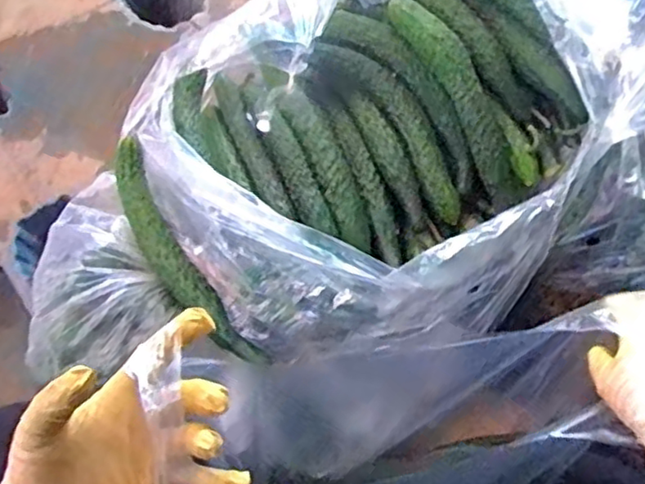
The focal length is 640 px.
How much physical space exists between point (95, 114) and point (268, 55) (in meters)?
0.54

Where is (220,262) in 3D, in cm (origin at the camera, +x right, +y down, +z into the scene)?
(-10.3, 2.1, 65.2)

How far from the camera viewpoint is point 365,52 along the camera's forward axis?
73.5cm

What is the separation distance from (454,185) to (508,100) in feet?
0.35

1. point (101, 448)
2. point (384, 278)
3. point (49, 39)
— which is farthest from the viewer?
point (49, 39)

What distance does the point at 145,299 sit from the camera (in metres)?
0.66

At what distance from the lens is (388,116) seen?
2.396ft

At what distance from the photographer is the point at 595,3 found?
2.723 feet

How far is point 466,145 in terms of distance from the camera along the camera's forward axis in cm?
71.8

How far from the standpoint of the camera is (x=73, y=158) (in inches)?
40.15

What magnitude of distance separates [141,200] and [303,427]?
0.984 feet

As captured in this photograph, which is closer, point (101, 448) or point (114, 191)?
point (101, 448)

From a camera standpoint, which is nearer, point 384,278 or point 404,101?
point 384,278

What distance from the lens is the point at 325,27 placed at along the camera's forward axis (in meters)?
0.73

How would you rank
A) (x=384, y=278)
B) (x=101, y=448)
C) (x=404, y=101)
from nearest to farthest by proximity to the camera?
1. (x=101, y=448)
2. (x=384, y=278)
3. (x=404, y=101)

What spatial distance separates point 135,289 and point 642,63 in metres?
0.65

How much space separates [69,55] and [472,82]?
79.5 cm

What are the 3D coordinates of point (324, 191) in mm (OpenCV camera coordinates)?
(2, -54, 690)

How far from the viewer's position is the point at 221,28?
72.5 centimetres

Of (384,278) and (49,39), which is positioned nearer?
(384,278)

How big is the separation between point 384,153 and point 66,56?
727 mm

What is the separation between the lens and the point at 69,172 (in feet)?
3.35

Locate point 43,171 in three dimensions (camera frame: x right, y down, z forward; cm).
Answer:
(-43.4, -11.0, 100.9)
